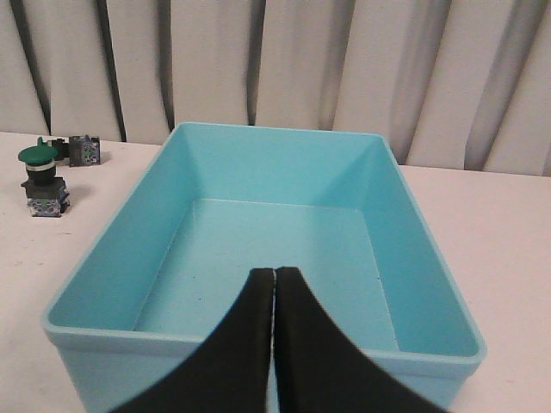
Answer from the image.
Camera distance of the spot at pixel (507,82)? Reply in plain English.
23.0 in.
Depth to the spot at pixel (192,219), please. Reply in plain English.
It's 19.2 in away.
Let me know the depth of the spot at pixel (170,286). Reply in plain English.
Somewhere near 15.3 in.
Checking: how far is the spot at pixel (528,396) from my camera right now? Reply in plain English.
12.4 in, roughly.
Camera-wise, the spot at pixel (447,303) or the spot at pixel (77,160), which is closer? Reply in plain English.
The closer one is the spot at pixel (447,303).
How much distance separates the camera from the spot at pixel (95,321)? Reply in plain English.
The camera is 11.0 in from the spot at pixel (95,321).
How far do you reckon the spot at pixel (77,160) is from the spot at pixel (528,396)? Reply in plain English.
That's roughly 22.6 in.
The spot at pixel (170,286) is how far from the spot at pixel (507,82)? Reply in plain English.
About 20.3 in apart.
